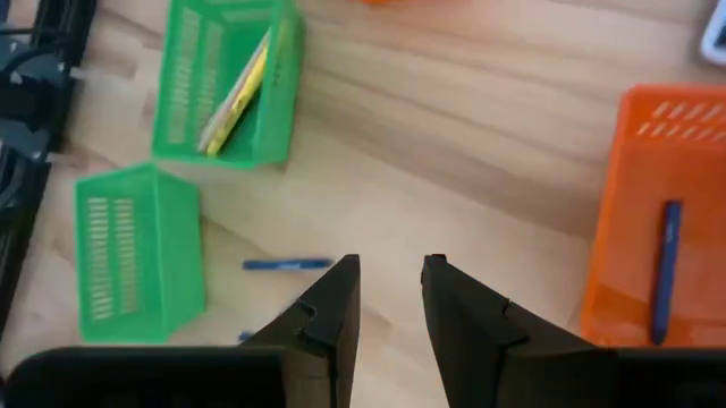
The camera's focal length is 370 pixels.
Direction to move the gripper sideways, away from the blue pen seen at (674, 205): left.
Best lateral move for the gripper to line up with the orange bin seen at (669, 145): right.
